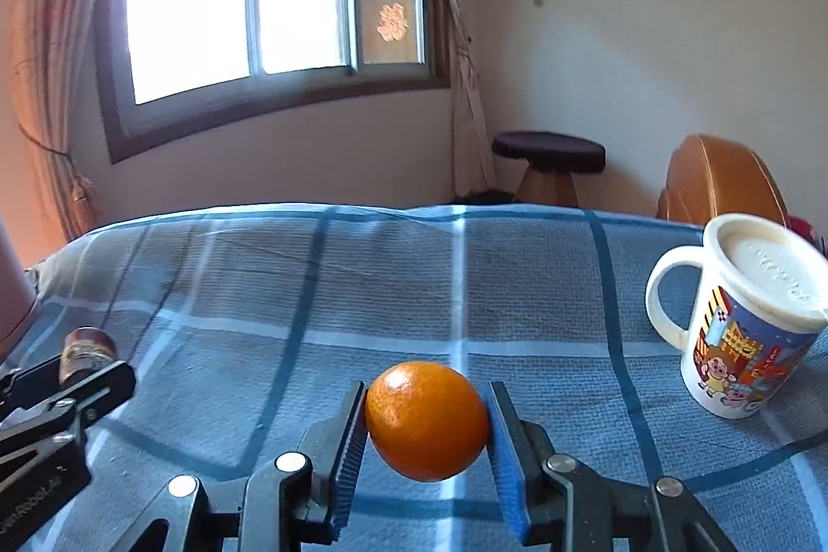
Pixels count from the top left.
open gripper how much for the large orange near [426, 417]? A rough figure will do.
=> 3 cm
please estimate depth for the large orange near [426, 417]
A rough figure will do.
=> 10 cm
